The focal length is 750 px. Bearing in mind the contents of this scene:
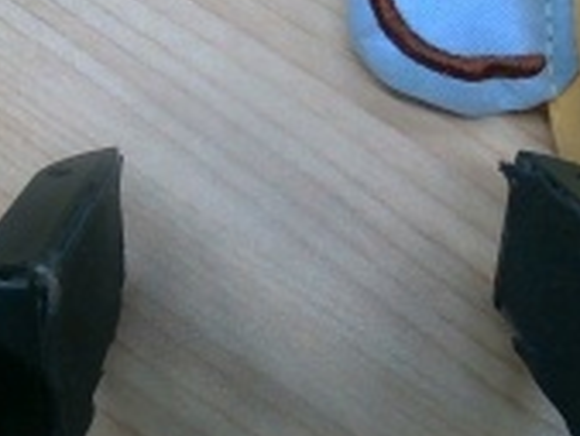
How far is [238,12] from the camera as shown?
0.439 feet

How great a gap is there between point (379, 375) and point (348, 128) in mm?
41

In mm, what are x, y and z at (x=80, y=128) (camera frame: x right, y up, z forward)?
(-35, 15, 121)

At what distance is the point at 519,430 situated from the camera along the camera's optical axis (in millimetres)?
104

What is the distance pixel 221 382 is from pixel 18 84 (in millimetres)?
62

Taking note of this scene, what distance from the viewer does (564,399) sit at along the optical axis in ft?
0.27

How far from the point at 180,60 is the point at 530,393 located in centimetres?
7.7

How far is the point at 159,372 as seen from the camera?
0.10 metres

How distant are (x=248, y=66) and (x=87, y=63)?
28 millimetres

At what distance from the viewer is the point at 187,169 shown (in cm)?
11.8

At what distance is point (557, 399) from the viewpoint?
8.2cm

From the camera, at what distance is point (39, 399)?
67 millimetres

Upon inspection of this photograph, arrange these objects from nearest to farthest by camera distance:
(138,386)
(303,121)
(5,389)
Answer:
(5,389) → (138,386) → (303,121)

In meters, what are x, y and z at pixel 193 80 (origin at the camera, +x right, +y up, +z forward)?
(-0.017, 0.024, 0.126)

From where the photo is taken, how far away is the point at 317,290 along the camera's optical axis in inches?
4.36

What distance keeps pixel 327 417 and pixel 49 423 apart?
0.04 m

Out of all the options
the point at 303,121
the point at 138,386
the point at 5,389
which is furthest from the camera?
the point at 303,121

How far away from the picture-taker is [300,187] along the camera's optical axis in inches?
4.66

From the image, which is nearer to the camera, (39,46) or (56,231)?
(56,231)

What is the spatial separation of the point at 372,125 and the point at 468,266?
0.03 m

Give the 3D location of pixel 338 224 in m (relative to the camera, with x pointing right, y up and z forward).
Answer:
(0.007, -0.001, 0.116)

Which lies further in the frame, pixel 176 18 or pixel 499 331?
pixel 176 18
